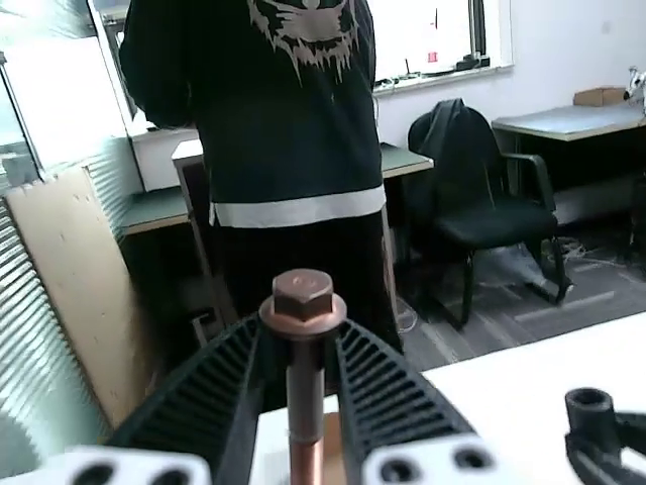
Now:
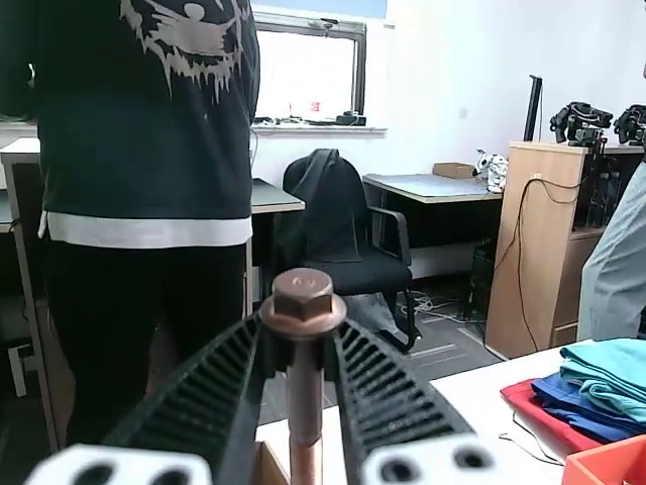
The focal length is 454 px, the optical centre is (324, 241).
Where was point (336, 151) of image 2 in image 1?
[460, 100]
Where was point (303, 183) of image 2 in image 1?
[428, 140]
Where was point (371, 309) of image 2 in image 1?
[515, 261]
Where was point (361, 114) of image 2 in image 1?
[484, 54]
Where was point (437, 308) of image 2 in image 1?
[591, 253]
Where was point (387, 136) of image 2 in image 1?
[515, 73]
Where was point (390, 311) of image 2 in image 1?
[535, 261]
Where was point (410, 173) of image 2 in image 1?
[546, 109]
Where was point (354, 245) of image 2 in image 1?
[489, 196]
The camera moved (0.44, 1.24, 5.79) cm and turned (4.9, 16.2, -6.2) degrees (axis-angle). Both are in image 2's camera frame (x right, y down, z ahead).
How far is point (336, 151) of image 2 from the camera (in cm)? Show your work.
Match in image 1: (460, 100)
Lens distortion: small
Corrected for the turn = (460, 100) rotated by (-4.9, -16.2, 6.2) degrees = (338, 155)
Disparity in y = 155 − 151 = 4 px, too small to triangulate
Depth by eye ≈ 228.0 cm
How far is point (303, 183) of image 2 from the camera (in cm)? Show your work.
Match in image 1: (428, 140)
Lens distortion: small
Corrected for the turn = (428, 140) rotated by (-4.9, -16.2, 6.2) degrees = (305, 187)
Disparity in y = 187 − 183 = 4 px, too small to triangulate
Depth by eye ≈ 219.5 cm
